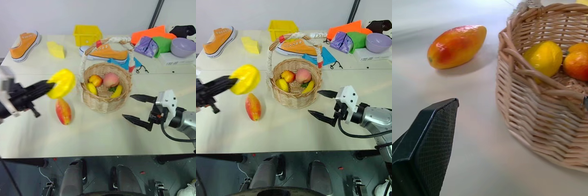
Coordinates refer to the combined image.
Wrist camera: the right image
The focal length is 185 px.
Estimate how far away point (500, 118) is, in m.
0.23
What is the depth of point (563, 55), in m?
0.29
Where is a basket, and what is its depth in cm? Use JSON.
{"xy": [544, 119], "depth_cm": 15.8}
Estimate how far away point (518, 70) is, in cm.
15.4
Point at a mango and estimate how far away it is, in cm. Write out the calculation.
Position in the image: (456, 46)
Edges: (452, 29), (463, 63)
Span in pixels = √((463 − 452)² + (63 − 29)²) = 36 px
Real span ≈ 5.6 cm
Distance from the camera = focal length × real span ÷ span in pixels = 185 × 5.6 ÷ 36 = 28.8 cm
